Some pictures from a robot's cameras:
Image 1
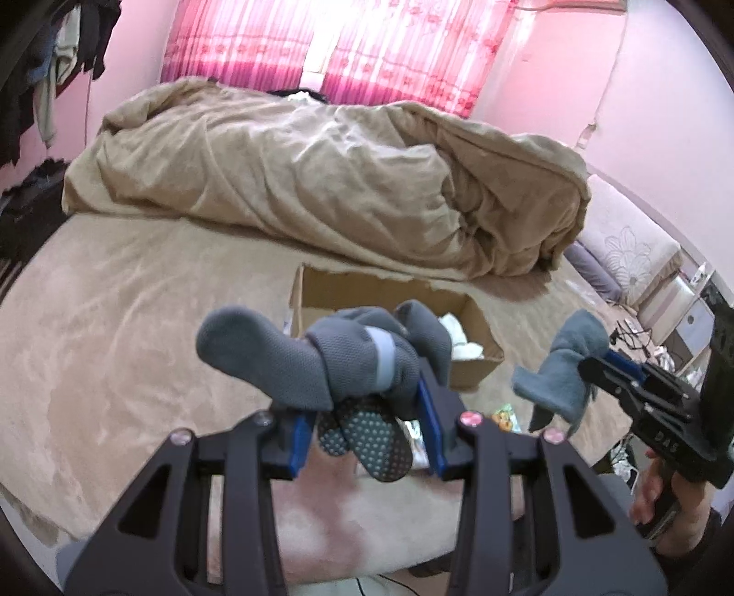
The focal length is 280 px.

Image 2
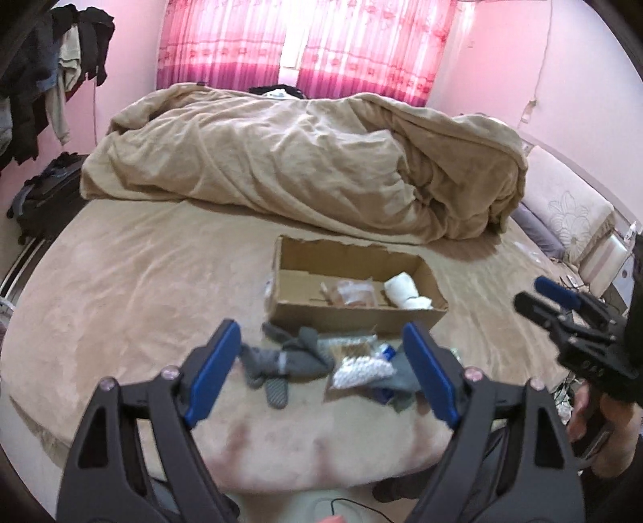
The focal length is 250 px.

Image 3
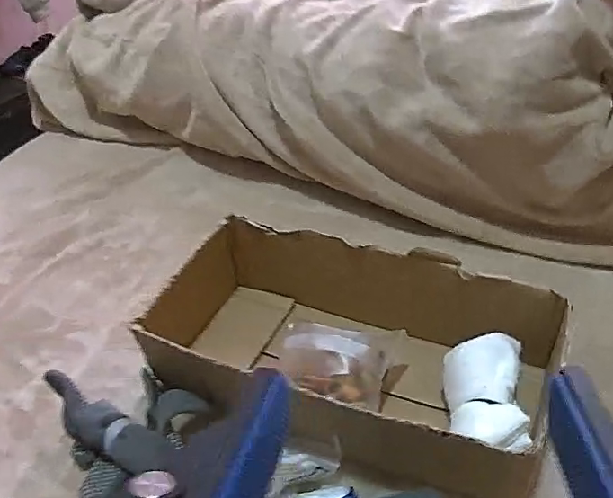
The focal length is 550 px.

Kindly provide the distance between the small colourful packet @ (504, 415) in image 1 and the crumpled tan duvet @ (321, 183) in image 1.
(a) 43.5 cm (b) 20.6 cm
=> a
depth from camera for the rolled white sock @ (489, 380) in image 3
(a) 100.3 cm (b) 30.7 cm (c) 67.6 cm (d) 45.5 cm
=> b
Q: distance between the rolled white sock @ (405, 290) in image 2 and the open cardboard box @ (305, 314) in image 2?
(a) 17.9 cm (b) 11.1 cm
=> a
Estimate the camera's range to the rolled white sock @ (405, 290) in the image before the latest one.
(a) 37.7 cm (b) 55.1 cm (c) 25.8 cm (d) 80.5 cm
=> a
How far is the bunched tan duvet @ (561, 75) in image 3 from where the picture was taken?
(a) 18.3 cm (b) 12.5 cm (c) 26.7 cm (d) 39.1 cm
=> d
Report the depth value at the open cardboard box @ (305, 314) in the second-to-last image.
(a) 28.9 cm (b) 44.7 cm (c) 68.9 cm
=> a
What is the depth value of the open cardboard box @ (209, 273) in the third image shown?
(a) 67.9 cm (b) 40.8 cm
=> b
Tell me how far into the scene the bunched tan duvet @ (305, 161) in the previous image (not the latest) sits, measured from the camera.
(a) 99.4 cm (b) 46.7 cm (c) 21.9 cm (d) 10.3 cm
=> b
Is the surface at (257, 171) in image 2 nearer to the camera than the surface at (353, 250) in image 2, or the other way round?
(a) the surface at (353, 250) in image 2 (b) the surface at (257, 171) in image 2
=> a
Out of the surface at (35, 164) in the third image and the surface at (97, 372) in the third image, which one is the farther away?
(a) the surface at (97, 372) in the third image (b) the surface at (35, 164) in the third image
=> b
